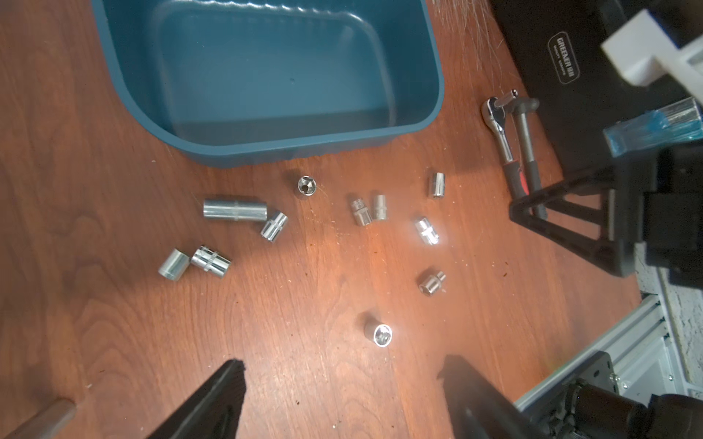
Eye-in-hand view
What's the camera's distance to pixel column 182, row 223?
A. 34.8 centimetres B. 60.0 centimetres C. 20.1 centimetres D. 103.5 centimetres
C.

What distance is pixel column 514, row 292 from the camera at?
A. 120.0 centimetres B. 17.2 centimetres C. 32.9 centimetres D. 62.9 centimetres
C.

From pixel column 126, row 146, how far is pixel column 191, row 123?
A. 5.0 centimetres B. 8.3 centimetres
A.

closer one? the desktop at column 114, row 304 / pixel column 465, row 157
A. pixel column 465, row 157 B. the desktop at column 114, row 304
B.

Distance of pixel column 250, row 195 relative to the desktop at column 114, row 304?
A. 4.1 centimetres B. 7.1 centimetres C. 12.3 centimetres
C.

how far between pixel column 514, row 292 and pixel column 350, row 95
A. 62.3 centimetres B. 16.0 centimetres C. 31.6 centimetres
C.

Determine the distance from pixel column 182, row 223 to pixel column 465, row 157.
A. 32.2 centimetres B. 57.8 centimetres C. 103.8 centimetres
A.

